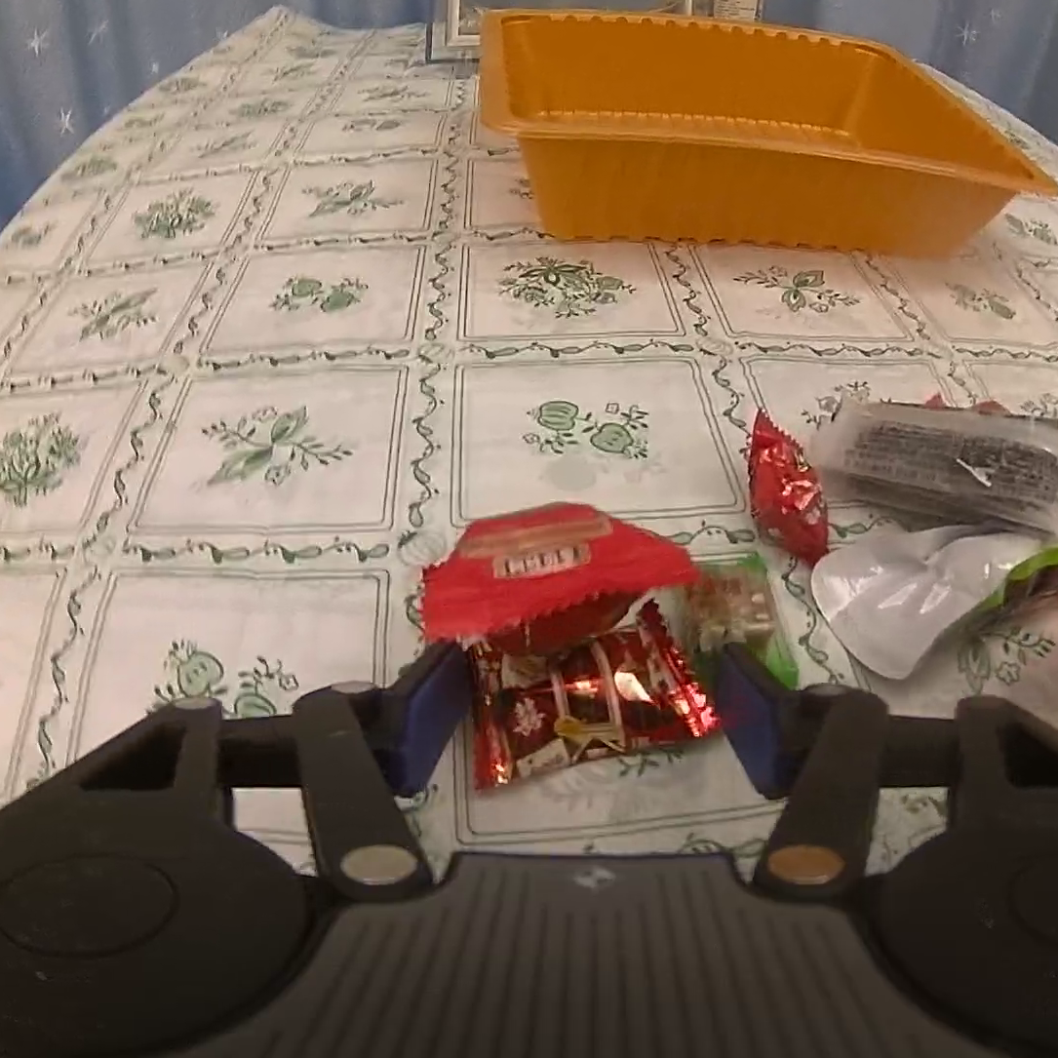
<question>Turn this picture upside down. Is the puffed red packet at [783, 486] then on the left or right of the dark red foil-wrapped candy at [620, 692]? Answer in JSON.</question>
<answer>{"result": "left"}</answer>
<question>After rotating the image a quarter turn to the left, would the dark red foil-wrapped candy at [620, 692] sit below or above the puffed red packet at [783, 486]? Answer in JSON.</question>
<answer>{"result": "below"}</answer>
